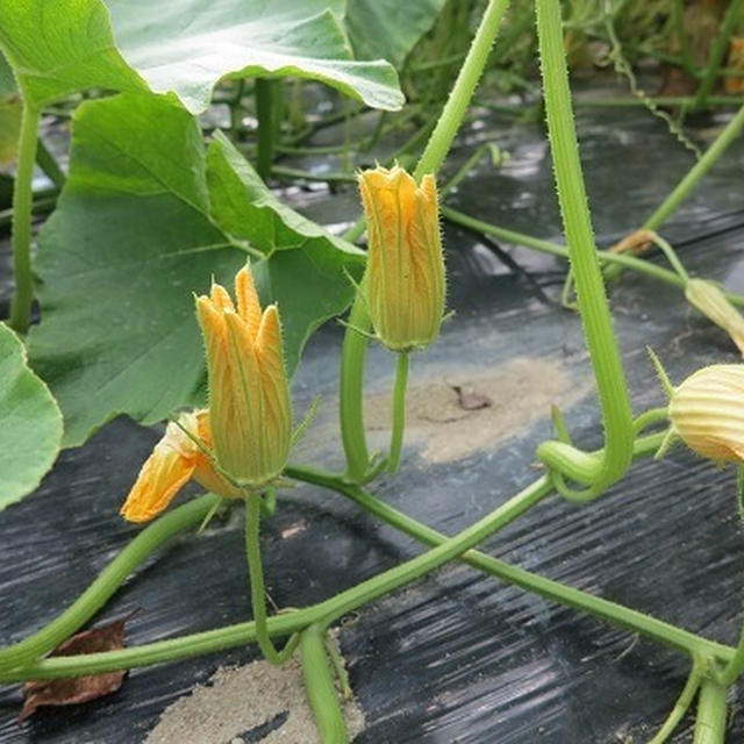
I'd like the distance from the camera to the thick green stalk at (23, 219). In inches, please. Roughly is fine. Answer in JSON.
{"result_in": 37}
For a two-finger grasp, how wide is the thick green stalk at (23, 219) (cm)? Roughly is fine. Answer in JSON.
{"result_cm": 1}
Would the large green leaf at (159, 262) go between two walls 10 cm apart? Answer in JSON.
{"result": false}
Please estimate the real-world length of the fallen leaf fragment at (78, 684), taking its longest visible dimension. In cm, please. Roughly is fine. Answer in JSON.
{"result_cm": 7}
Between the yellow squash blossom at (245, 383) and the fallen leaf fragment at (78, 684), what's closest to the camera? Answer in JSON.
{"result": "yellow squash blossom"}
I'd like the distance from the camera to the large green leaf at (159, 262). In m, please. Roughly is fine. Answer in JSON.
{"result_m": 0.91}
